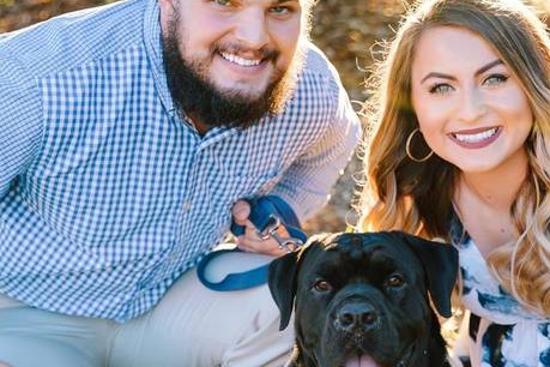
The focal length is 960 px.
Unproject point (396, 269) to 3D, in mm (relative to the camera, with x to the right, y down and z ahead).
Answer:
(337, 238, 2645)

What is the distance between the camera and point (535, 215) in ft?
8.94

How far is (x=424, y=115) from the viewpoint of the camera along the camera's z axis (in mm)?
2773

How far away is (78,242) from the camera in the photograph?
3.06m

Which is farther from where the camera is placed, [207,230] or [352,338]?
[207,230]

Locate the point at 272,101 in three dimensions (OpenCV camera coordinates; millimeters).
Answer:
(-6, -261, 3094)

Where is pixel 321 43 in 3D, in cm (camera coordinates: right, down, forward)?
(29, -87, 604)

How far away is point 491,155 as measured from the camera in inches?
105

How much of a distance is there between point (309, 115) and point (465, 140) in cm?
76

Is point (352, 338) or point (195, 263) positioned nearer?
point (352, 338)

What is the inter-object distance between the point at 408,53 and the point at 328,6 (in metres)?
3.60

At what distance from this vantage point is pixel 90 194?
300 centimetres

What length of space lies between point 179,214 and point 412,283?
2.76 ft

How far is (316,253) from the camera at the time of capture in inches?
106

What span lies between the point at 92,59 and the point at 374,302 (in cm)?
112

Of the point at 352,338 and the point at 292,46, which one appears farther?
the point at 292,46

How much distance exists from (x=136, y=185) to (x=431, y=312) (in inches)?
39.3

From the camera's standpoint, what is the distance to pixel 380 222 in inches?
123

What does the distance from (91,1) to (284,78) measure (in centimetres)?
399

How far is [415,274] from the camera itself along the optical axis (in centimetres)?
267

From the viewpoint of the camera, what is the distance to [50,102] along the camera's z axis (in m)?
2.86
